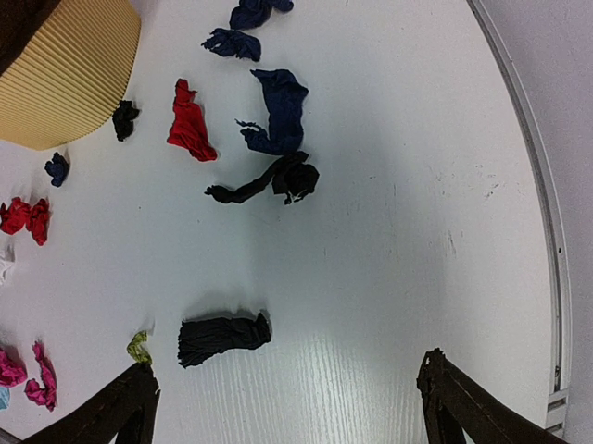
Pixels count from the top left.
(1) Going to the navy scrap at x=279, y=109 after the red scrap at x=190, y=124, would the gripper head left or right?
Solution: right
(2) If the red scrap at x=190, y=124 slid steadily rightward across the picture while the navy scrap at x=279, y=109 stayed put, would their side-to-side gap shrink at first?
Solution: yes
(3) Plotting raw top-origin pixel (x, y) centers on a standard y-up chart, which point sits nearer the chart's bottom, the navy scrap at x=279, y=109 or the black scrap at x=222, y=339?
Solution: the navy scrap
(4) After applying np.flipud to the image, which would appear lower, the black scrap at x=222, y=339 or the navy scrap at x=279, y=109?
Solution: the navy scrap
